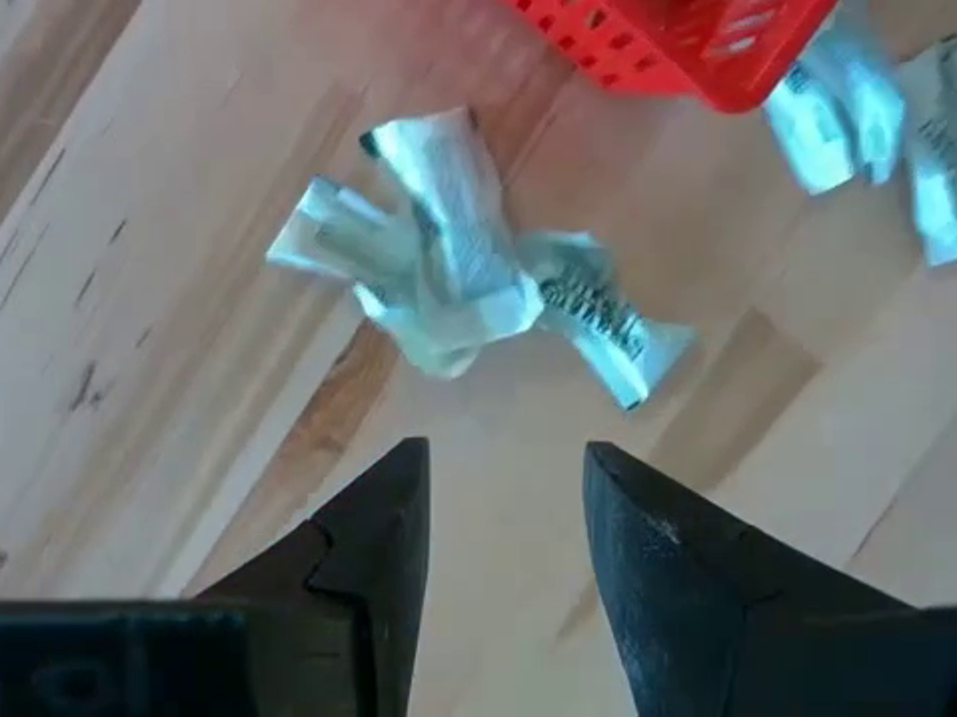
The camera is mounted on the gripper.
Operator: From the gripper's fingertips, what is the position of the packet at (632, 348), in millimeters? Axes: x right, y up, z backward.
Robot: (39, 23, -69)
